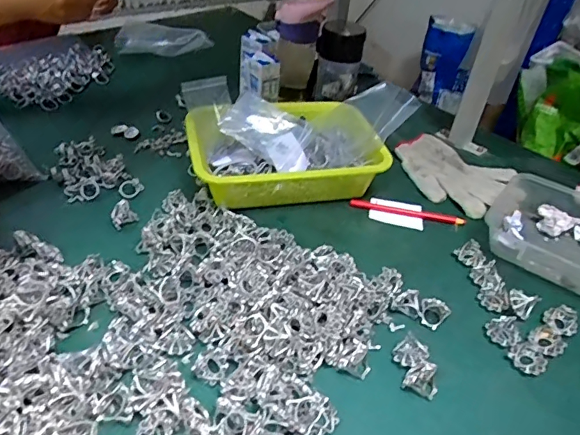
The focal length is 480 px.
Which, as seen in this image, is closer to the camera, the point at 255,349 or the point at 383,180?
the point at 255,349

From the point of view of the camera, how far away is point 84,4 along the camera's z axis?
2.503ft

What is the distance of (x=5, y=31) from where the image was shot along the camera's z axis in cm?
101.3

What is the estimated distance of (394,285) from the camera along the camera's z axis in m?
0.554

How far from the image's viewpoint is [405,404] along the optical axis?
17.91 inches

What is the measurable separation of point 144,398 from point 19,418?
0.097 meters

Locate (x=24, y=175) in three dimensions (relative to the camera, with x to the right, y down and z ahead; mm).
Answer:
(-370, -58, 662)

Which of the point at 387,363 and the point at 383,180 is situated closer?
the point at 387,363

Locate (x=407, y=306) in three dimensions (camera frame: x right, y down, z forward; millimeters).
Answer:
(129, 99, 531)

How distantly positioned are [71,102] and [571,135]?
1510mm

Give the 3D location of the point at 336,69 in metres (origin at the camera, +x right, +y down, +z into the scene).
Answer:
(0.076, -0.240, 0.776)

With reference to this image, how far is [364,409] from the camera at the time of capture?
44.5 cm

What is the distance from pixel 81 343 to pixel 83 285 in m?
0.059

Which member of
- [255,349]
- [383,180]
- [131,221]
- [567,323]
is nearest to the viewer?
[255,349]

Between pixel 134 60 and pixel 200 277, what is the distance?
0.687m

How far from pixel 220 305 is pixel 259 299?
1.55 inches

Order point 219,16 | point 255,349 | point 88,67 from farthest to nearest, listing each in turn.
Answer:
point 219,16 > point 88,67 > point 255,349

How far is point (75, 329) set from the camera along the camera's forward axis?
48.7cm

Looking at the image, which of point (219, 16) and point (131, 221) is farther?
point (219, 16)

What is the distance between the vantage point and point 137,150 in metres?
0.759

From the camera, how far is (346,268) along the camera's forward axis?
0.538 m

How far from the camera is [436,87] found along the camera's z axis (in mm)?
2631

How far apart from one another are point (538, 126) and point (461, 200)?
1.120 meters
